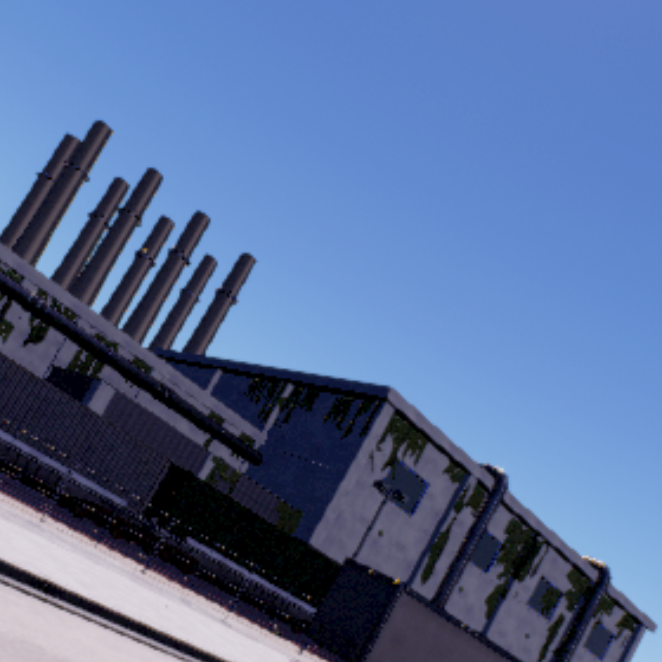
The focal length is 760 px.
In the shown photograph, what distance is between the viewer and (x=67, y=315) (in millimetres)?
44690

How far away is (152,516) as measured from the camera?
3069cm

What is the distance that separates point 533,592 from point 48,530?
48.8m

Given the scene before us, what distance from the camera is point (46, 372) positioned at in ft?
144

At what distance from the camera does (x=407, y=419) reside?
4914 cm

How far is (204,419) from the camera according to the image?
49.8 meters

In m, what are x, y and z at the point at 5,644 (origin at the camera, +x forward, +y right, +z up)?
(7.70, -3.70, -3.57)

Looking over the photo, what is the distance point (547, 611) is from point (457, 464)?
61.0ft

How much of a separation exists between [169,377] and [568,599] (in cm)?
3855

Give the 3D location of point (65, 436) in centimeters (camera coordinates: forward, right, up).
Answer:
(2715, -1007, -401)

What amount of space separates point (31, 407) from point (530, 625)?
48239 millimetres

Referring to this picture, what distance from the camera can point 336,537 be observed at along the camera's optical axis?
46.8m

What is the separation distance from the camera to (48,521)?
2208cm

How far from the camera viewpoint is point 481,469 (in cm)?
5341

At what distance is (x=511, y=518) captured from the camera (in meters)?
57.7

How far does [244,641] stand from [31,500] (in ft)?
31.1

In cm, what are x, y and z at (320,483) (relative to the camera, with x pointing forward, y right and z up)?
(4793, -82, -998)

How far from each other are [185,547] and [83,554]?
10.4 metres
